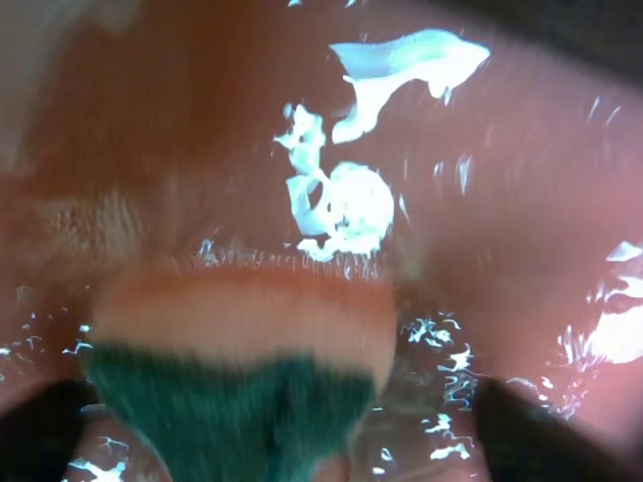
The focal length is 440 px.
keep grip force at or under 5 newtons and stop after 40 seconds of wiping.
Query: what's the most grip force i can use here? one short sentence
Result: you can use up to 5 newtons of grip force.
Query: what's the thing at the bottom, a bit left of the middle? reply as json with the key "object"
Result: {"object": "a blurry two-tone thing, orange on top and dark green below, maybe a sponge"}
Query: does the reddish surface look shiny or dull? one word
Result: shiny
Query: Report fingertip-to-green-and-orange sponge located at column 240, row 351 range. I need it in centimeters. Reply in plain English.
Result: The distance from the fingertips to the green-and-orange sponge located at column 240, row 351 is 2.6 centimetres.
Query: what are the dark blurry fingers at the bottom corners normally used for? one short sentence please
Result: they're used for gripping and holding things.
